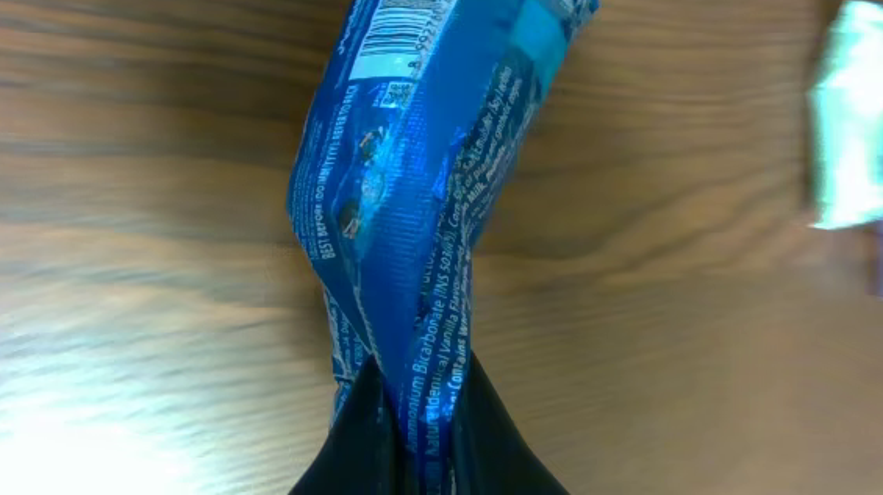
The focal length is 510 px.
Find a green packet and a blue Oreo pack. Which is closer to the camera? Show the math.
Green packet: pixel (863, 89), depth ≈ 30.9 cm
Blue Oreo pack: pixel (464, 24), depth ≈ 7.5 cm
Compare the depths: 7.5 < 30.9
Closer to the camera: blue Oreo pack
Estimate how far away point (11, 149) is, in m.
0.133
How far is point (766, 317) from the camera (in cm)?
30.7
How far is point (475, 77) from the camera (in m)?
0.073
